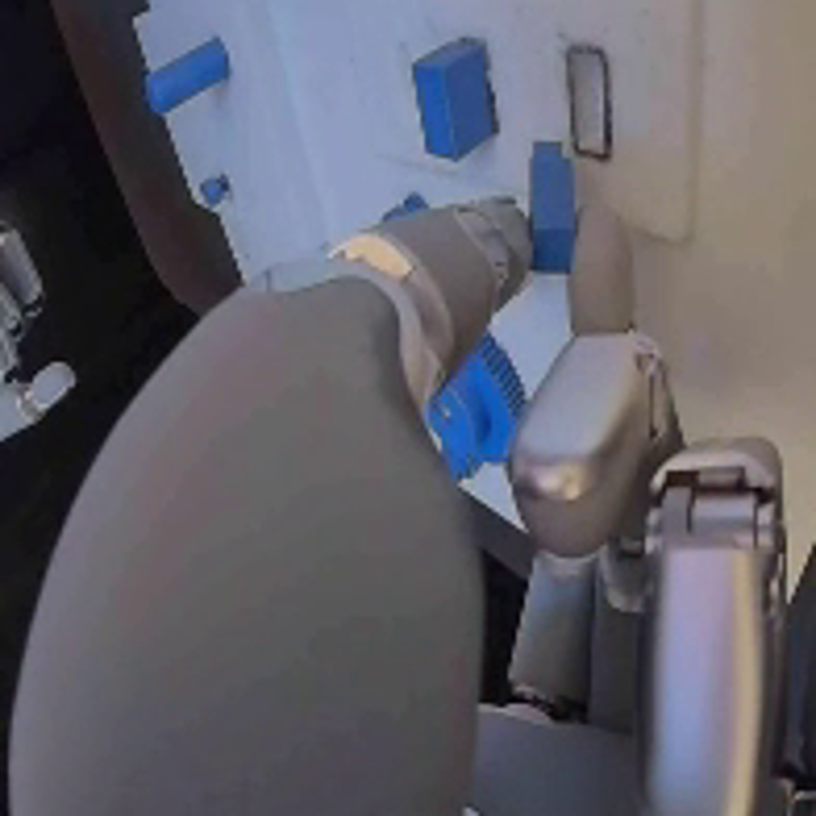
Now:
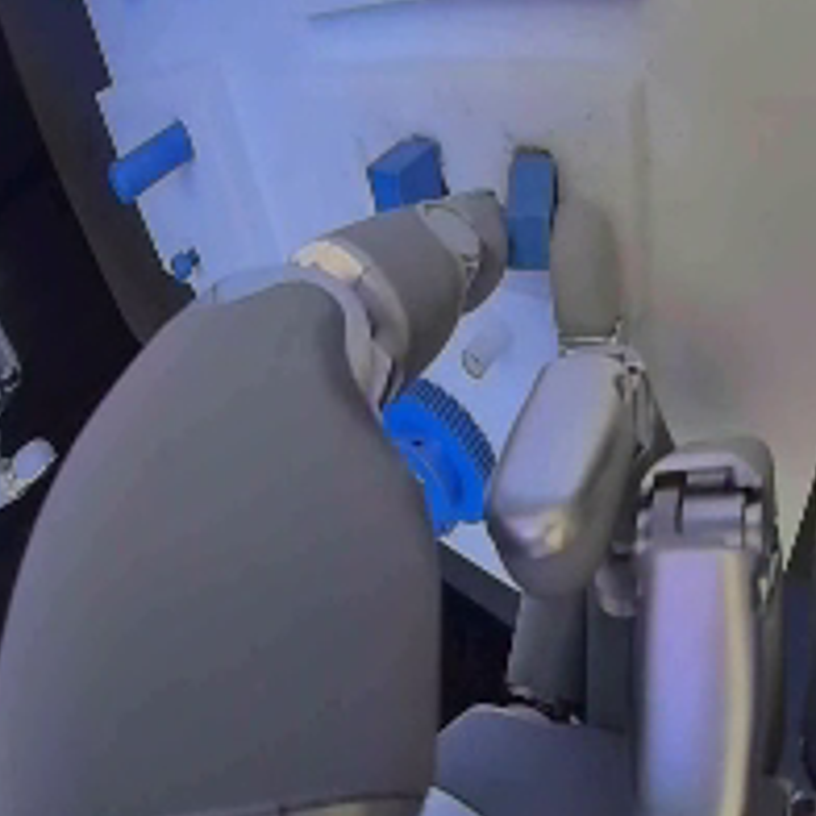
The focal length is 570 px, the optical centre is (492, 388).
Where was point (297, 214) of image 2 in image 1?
[333, 125]
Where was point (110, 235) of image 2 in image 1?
[139, 169]
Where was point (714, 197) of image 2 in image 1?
[770, 104]
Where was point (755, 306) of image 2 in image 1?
[808, 222]
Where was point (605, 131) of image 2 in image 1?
[662, 28]
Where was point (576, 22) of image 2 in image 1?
out of view
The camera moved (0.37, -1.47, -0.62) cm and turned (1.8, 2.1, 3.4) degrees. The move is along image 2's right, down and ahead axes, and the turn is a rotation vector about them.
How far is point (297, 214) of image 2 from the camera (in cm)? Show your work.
Match in image 1: (333, 125)
Lens distortion: too large to triangulate
Depth ≈ 22.3 cm
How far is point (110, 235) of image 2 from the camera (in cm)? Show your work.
Match in image 1: (139, 169)
Lens distortion: too large to triangulate
Depth ≈ 42.9 cm
